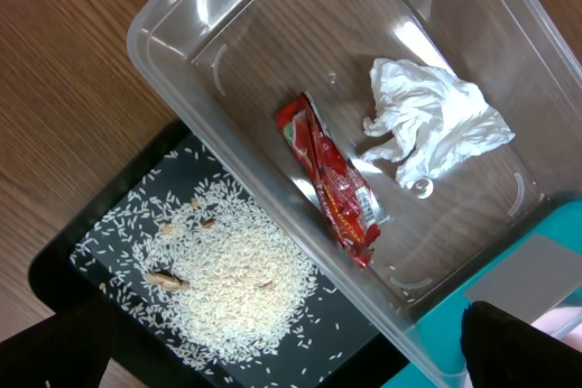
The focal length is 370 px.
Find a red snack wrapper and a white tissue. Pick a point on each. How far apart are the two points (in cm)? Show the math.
Red snack wrapper: at (350, 206), depth ≈ 28.7 cm
White tissue: at (447, 128), depth ≈ 26.4 cm
Difference across the image ≈ 8.9 cm
Depth difference = 28.7 - 26.4 = 2.3 cm
Straight-line distance = √(difference across the image² + depth difference²) = √(8.9² + 2.3²) = 9.2 cm
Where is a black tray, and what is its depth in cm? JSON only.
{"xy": [61, 286], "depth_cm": 29.3}
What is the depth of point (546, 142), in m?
0.304
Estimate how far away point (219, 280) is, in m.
0.315
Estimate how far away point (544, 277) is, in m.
0.269
